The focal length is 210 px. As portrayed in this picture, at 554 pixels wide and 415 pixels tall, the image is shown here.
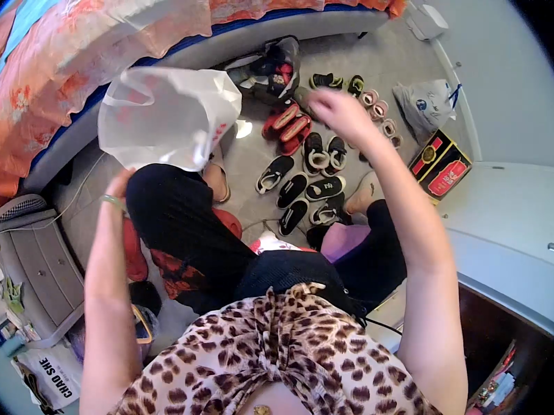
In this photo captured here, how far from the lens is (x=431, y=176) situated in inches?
31.84

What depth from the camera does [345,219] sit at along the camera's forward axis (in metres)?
0.889

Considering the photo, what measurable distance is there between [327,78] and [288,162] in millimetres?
411

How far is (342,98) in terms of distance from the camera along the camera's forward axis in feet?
1.006

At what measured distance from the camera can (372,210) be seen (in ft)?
2.173

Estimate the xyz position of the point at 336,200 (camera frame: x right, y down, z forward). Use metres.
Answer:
(0.246, -0.028, 0.858)

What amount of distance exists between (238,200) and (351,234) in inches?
19.08

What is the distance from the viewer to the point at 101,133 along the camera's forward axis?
401 mm

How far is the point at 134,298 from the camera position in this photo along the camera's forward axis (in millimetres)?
944

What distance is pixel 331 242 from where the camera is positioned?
31.85 inches

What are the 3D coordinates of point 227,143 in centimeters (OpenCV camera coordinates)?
(-18.8, -24.7, 77.2)

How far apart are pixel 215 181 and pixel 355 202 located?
1.754ft

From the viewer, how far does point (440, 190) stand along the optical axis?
838 millimetres

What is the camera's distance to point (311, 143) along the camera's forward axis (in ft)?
2.501

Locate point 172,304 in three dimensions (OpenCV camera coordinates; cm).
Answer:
(-46.8, 45.0, 81.8)
